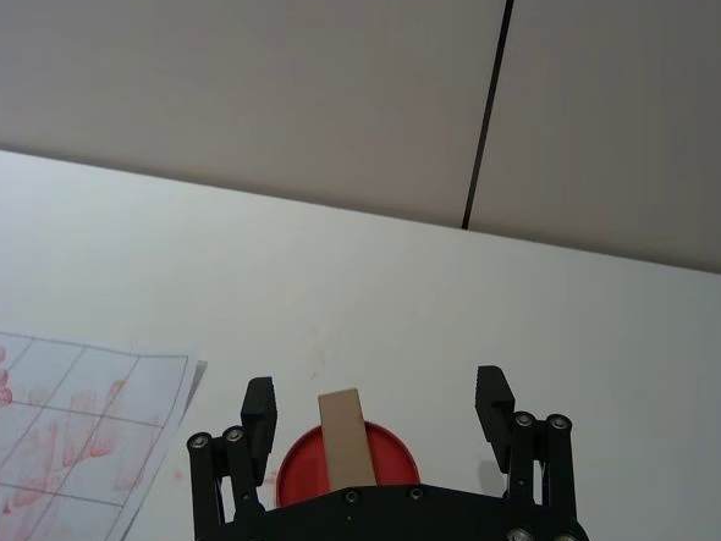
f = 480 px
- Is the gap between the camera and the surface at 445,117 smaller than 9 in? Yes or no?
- no
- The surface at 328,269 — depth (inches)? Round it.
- It's about 14 in away.
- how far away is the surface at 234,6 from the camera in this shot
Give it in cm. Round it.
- 34 cm or so.
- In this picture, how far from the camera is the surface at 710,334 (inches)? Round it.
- 13 in or so.
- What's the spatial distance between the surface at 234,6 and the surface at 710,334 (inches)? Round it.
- Approximately 16 in.
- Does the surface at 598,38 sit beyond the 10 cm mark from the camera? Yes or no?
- yes
